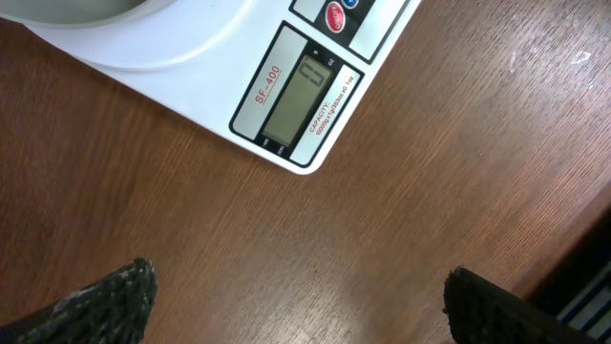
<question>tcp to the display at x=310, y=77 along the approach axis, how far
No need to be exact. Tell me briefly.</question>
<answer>0.11 m from the fingertips.</answer>
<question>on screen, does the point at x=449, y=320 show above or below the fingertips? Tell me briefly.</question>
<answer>In the frame, the point at x=449, y=320 is below the fingertips.</answer>
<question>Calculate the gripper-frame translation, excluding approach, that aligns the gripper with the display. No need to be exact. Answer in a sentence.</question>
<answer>It needs 0.00 m right and 0.04 m up.</answer>
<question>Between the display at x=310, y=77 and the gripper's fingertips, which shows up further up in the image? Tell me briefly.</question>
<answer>In the image, the display at x=310, y=77 appears further up.</answer>
